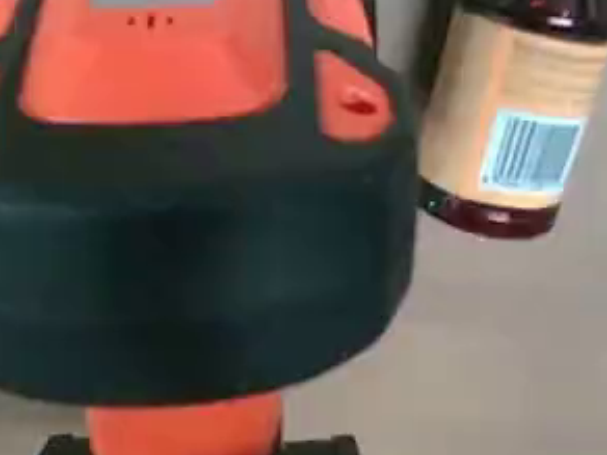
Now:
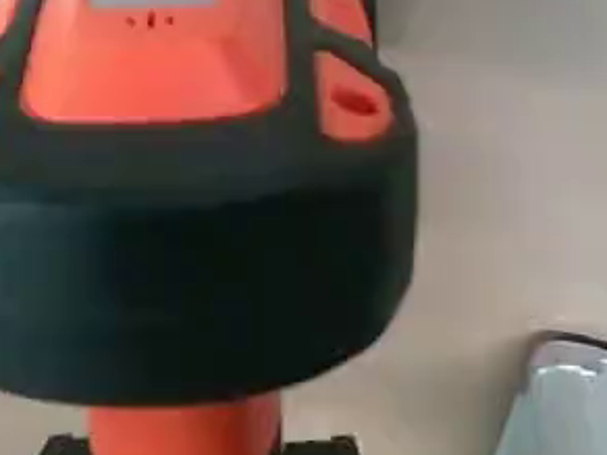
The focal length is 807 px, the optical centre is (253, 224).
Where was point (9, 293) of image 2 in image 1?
on the gripper
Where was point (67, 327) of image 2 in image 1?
on the gripper
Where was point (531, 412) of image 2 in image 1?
out of view
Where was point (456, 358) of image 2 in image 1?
out of view
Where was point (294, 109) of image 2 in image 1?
on the gripper
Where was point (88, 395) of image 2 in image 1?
on the gripper
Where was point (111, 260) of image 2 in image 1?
on the gripper
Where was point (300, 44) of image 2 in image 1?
on the gripper
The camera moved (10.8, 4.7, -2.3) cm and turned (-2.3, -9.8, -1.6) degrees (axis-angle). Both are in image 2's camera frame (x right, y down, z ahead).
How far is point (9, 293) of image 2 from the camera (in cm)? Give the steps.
Same point in image 1: it moves with the camera, so can't triangulate
Depth: about 7.7 cm
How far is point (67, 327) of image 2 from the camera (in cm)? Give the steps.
Same point in image 1: it moves with the camera, so can't triangulate
Depth: about 7.7 cm
